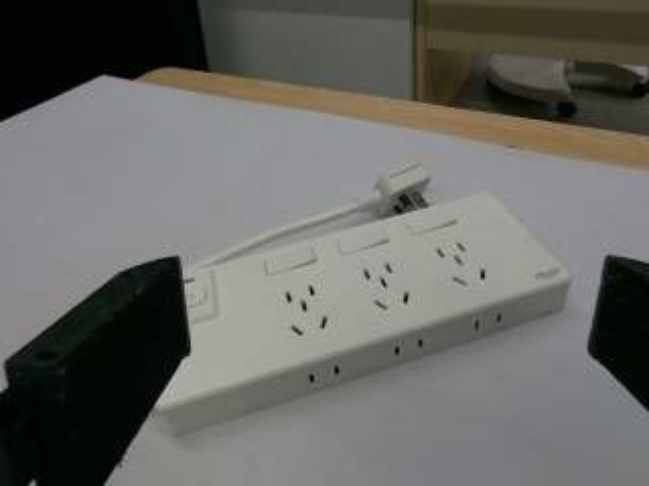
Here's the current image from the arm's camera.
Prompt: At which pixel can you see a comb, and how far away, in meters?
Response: I don't see a comb.

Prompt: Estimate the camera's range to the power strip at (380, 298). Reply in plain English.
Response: Around 0.226 meters.

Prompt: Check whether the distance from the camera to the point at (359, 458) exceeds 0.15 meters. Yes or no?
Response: Yes

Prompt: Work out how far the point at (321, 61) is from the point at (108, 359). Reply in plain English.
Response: Roughly 1.635 meters in a straight line.

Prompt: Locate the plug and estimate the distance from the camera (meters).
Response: (406, 187), 0.288 meters

